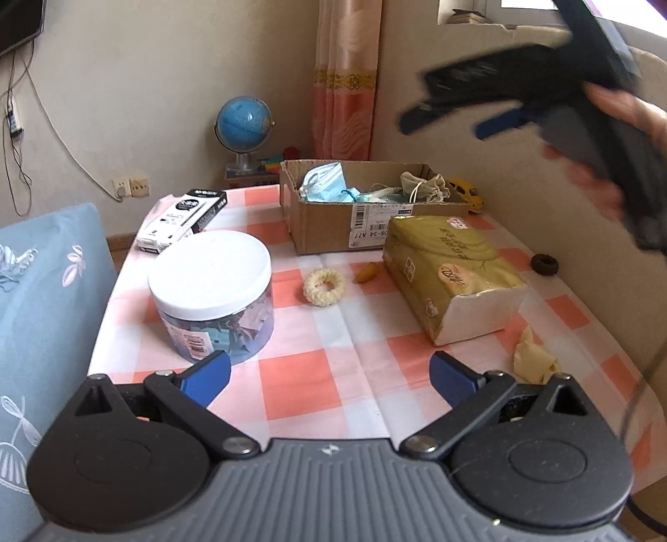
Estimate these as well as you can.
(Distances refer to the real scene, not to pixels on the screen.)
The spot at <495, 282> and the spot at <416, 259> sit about 7.6 centimetres from each other.
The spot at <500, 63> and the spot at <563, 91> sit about 4.4 centimetres from each other.
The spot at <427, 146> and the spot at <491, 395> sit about 70.0 centimetres from each other.
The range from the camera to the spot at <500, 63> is 11.7 centimetres.
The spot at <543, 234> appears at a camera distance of 39.3 centimetres.
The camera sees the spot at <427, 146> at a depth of 65.6 centimetres.
